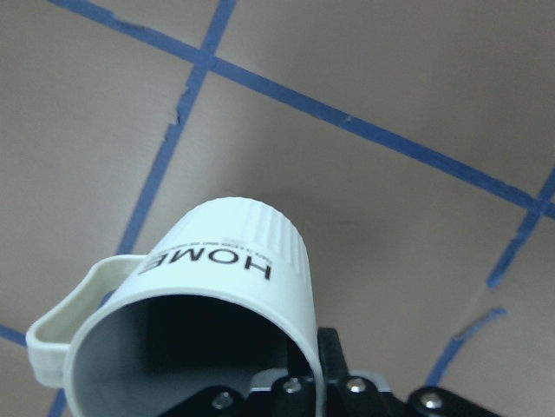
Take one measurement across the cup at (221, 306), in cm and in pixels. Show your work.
Real size ≈ 10.5 cm
Endpoints: (53, 308), (313, 305)
Apparent size = √((313 − 53)² + (308 − 305)²) = 260 px
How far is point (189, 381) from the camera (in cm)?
17.2
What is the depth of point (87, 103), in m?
0.27
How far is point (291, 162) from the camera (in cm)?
26.7
